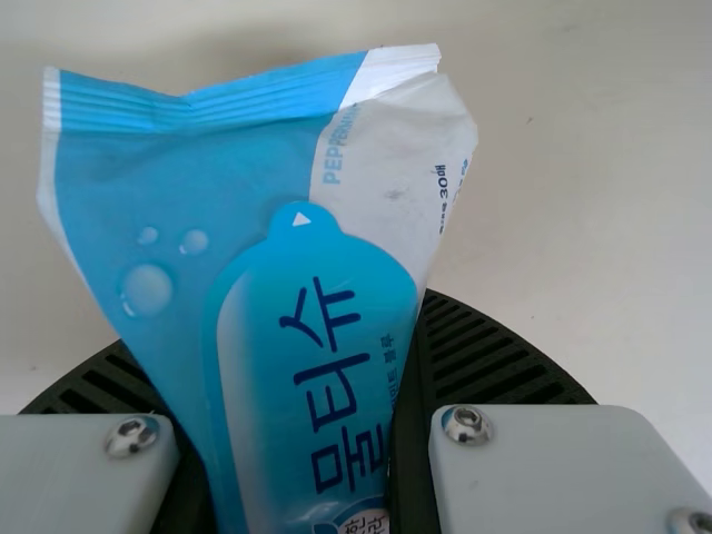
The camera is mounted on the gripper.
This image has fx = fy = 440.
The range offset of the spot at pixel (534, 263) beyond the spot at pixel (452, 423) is 4.1 inches.
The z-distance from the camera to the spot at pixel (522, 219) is 6.7 inches.
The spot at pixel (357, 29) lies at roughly 6.0 inches from the camera.
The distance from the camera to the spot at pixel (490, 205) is 6.6 inches.
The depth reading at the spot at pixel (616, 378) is 7.2 inches.
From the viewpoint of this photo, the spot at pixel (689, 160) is 7.6 inches away.
